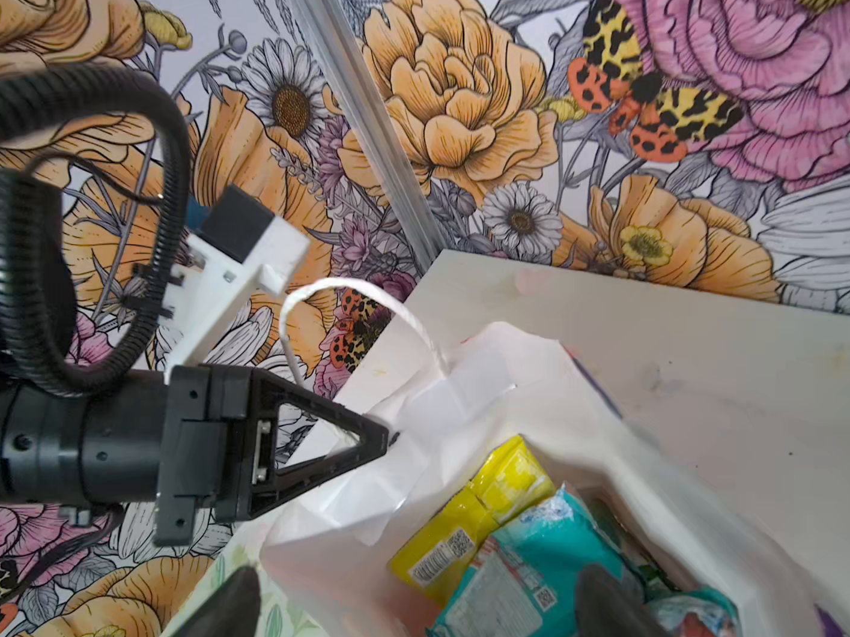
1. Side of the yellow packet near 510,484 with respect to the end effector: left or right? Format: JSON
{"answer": "right"}
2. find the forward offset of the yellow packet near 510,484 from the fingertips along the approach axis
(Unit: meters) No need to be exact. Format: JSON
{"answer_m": 0.16}
